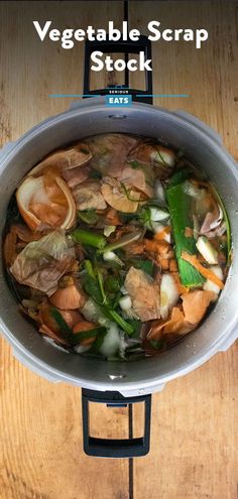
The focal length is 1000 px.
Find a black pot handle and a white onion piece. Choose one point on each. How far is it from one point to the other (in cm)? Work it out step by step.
Black pot handle: at (111, 443), depth: about 94.3 cm
White onion piece: at (167, 294), depth: about 96.2 cm
Difference across the image: about 14.9 cm
Depth difference = 96.2 - 94.3 = 1.9 cm
Distance = sqrt(difference across the image^2 + depth difference^2) = sqrt(14.9^2 + 1.9^2) = 15.0 cm
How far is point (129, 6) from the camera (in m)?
1.041
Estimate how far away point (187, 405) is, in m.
1.003
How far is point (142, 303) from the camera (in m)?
0.958
